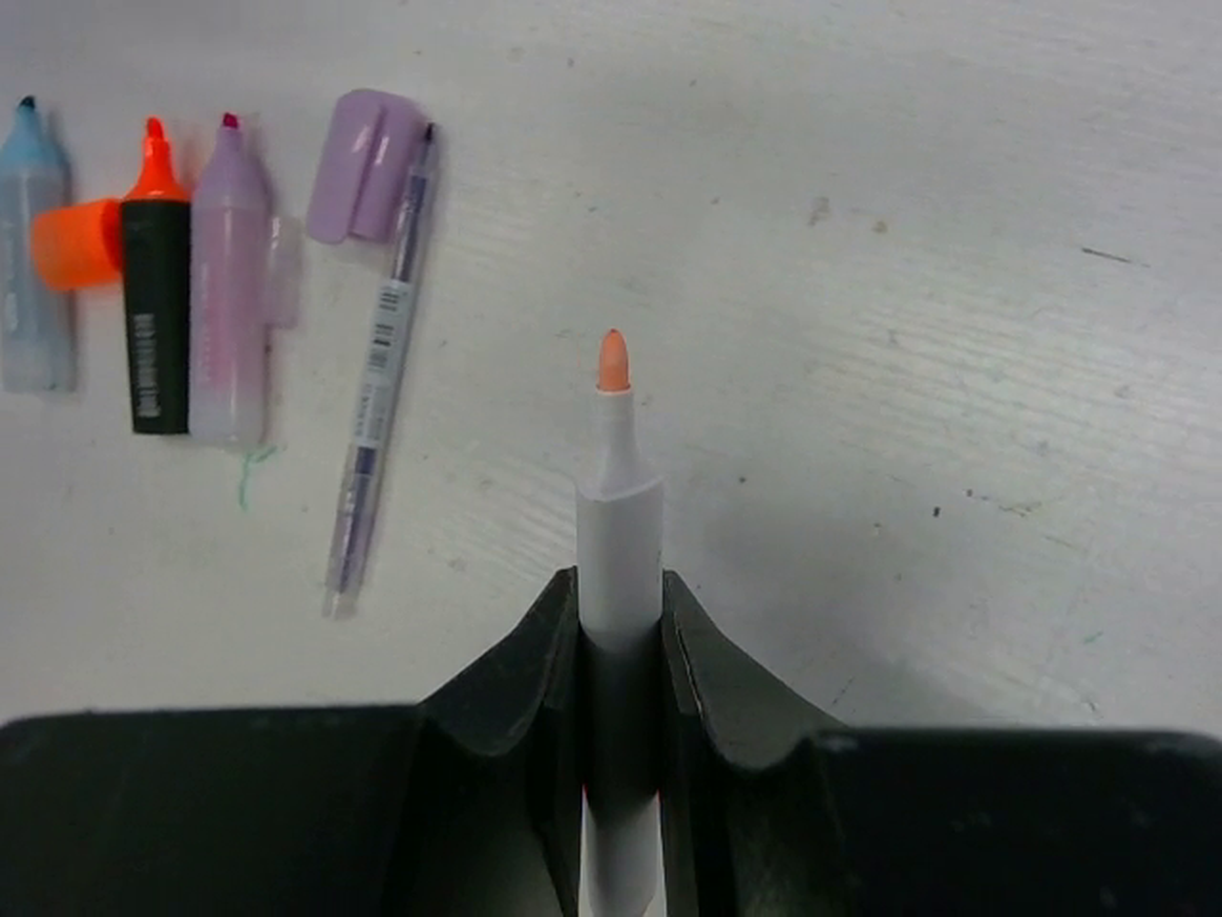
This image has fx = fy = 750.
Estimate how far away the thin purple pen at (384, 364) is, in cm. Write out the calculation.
Physical size: about 14.6 cm
Opposite edges: (337, 612), (431, 124)
Apparent size = sqrt((431 - 337)^2 + (612 - 124)^2) = 497 px
Distance = focal length * physical size / apparent size = 750 * 14.6 / 497 = 22.0 cm
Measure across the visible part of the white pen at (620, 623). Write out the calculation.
Physical size: about 1.2 cm
Opposite edges: (581, 623), (659, 623)
Apparent size = 659 - 581 = 78 px
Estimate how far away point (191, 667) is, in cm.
24.8
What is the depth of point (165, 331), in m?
0.232
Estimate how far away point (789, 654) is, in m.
0.185
